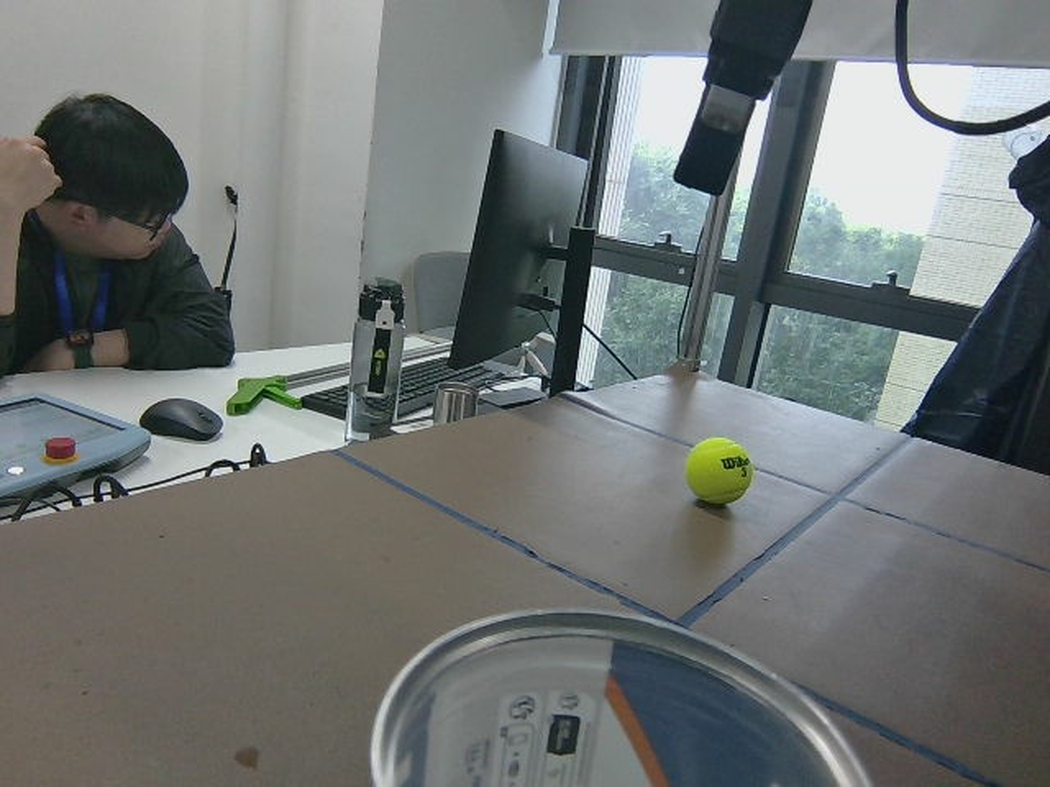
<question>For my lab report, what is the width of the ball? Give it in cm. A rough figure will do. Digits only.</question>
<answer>7</answer>
